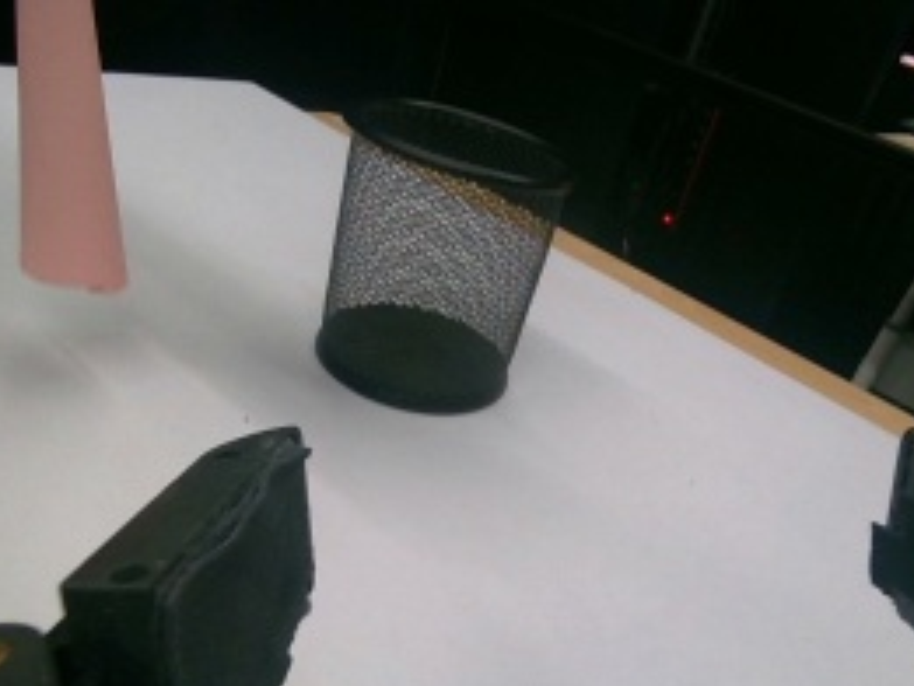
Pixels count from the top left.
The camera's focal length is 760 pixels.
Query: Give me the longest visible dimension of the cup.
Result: About 0.126 meters.
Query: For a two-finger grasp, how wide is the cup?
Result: About 0.076 meters.
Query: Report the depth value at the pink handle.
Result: About 0.230 meters.
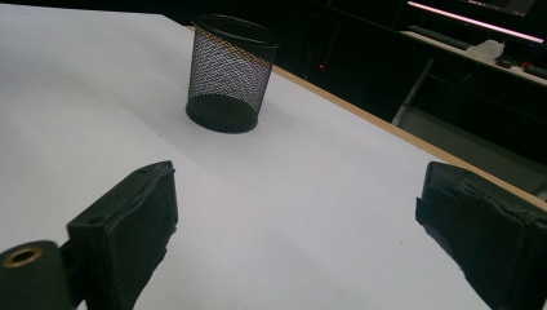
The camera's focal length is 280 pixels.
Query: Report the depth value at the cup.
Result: About 0.252 meters.
